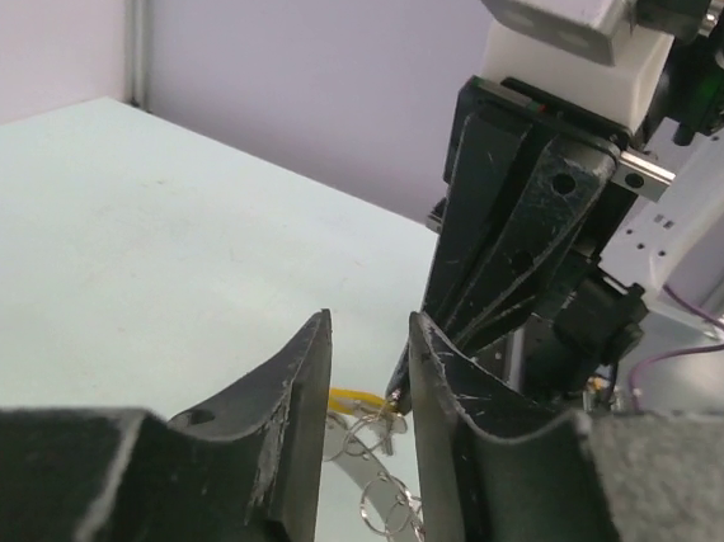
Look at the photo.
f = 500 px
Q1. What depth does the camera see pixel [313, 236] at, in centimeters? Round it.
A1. 67 cm.

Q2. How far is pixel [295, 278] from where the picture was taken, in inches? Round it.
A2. 23 in.

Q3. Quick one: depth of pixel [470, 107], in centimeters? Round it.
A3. 19 cm.

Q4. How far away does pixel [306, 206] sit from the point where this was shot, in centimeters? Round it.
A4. 73 cm.

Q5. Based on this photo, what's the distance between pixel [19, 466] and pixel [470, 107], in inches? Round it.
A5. 7 in.

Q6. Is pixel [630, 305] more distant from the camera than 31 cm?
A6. Yep.

